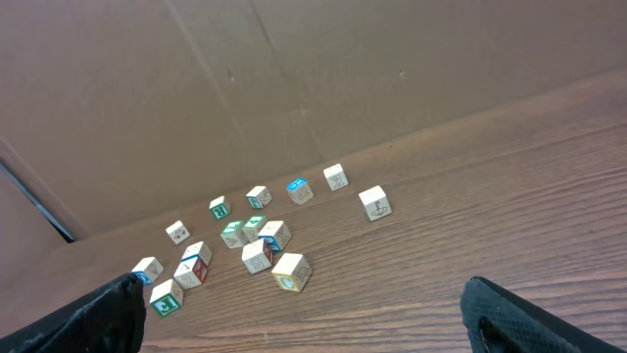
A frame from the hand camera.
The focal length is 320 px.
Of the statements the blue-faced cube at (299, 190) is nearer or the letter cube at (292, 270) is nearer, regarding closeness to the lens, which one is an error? the blue-faced cube is nearer
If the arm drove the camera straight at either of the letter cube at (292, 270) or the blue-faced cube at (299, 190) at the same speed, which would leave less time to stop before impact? the letter cube
